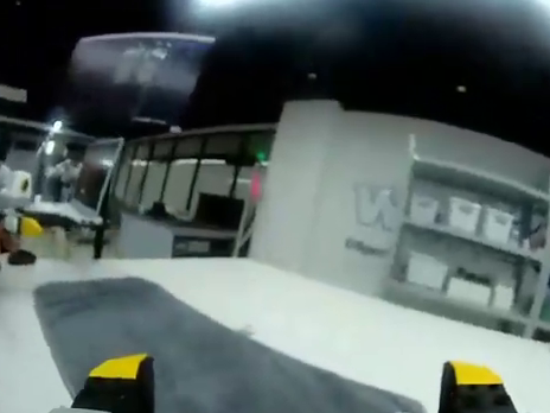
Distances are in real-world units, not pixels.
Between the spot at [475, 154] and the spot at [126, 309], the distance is 3.18 meters.
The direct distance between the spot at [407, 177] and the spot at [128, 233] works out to 2.81 meters.
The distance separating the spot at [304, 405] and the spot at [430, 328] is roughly 0.65 meters.
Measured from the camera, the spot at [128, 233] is 2.42 meters away.
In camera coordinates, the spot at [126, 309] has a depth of 0.40 meters.
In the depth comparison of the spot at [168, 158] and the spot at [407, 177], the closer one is the spot at [407, 177].
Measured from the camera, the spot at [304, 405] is 0.25 meters away.
